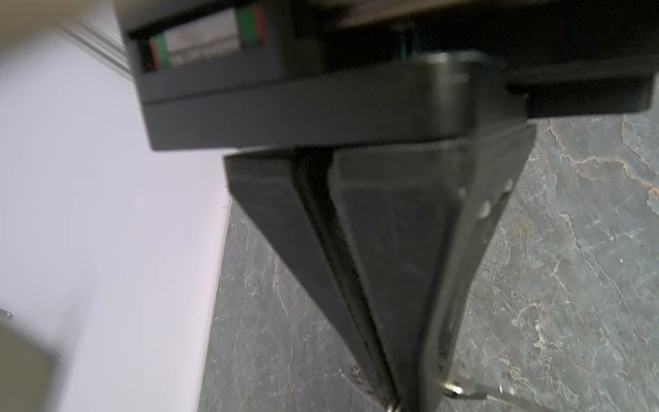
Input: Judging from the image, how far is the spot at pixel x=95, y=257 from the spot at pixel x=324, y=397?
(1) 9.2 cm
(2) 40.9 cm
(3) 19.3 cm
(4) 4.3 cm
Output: 2
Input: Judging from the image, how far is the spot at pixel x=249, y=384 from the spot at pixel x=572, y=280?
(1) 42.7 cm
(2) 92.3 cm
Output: 1
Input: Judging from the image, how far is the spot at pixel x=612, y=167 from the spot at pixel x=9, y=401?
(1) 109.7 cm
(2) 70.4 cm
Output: 2
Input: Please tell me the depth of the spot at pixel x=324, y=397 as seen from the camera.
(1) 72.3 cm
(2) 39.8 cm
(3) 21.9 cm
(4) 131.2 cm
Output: 2
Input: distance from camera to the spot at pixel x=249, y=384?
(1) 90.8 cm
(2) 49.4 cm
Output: 2
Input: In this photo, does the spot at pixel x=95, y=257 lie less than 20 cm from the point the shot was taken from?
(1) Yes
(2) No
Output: 2
